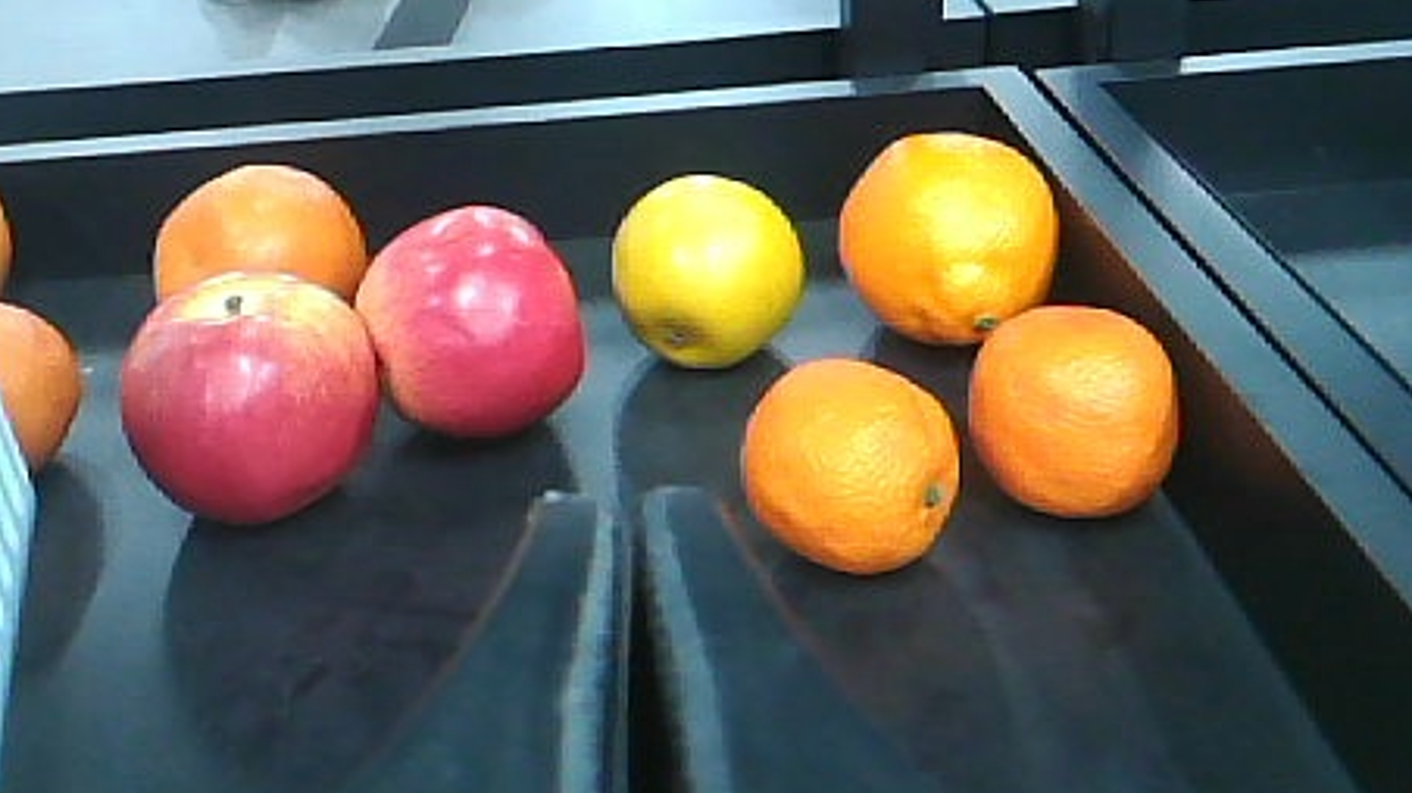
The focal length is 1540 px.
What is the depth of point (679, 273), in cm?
65.5
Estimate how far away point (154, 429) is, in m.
0.575
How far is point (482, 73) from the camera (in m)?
0.901
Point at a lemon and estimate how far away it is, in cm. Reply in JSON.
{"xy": [707, 254], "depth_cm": 65.5}
